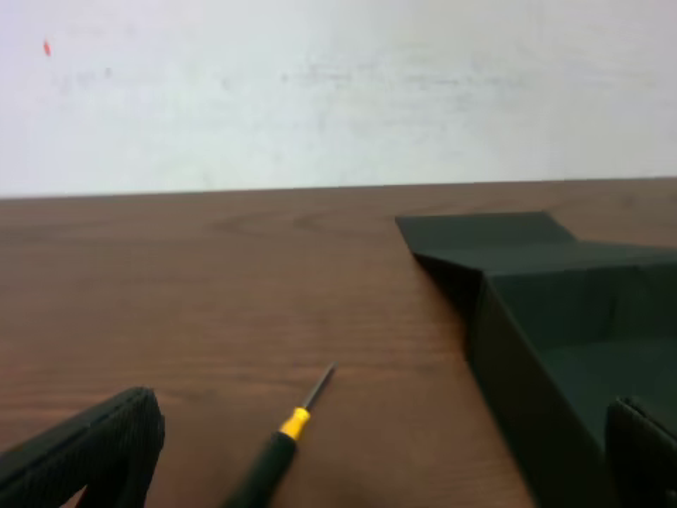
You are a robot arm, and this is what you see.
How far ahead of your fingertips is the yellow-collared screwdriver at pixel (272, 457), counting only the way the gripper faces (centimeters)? The approach-axis offset between the TCP and the yellow-collared screwdriver at pixel (272, 457) is 10.8 centimeters.
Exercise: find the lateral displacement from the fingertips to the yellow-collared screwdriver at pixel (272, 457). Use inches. To line the gripper up with the yellow-collared screwdriver at pixel (272, 457), it needs to move 2.5 inches to the left.
